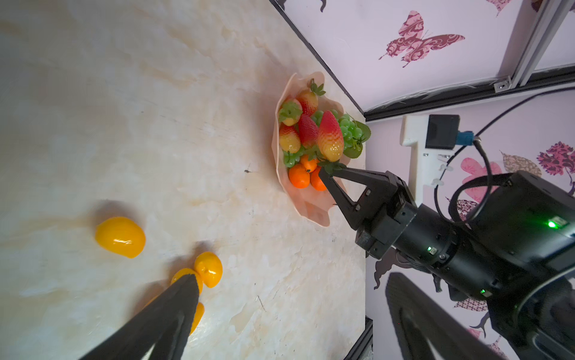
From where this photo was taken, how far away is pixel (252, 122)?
Close to 12.2 inches.

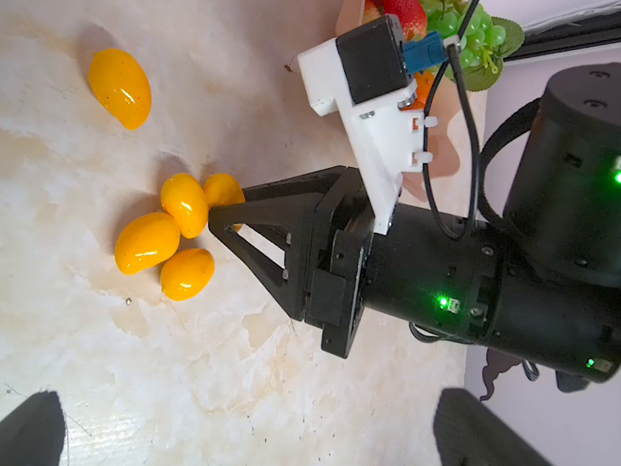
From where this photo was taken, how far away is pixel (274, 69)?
Close to 11.8 inches.

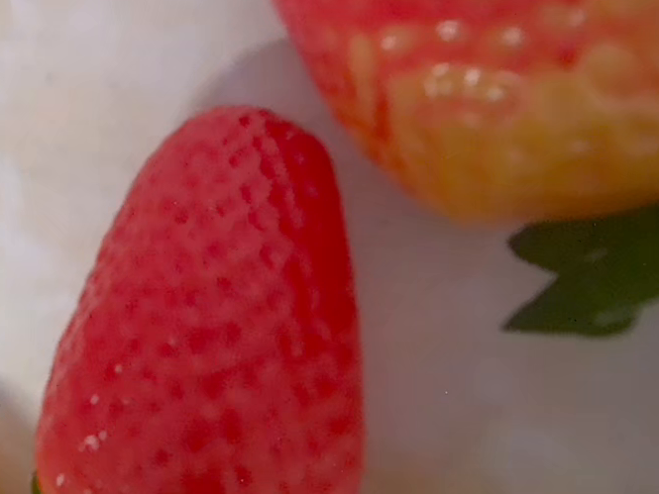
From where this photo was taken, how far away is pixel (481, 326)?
Close to 3.7 inches.

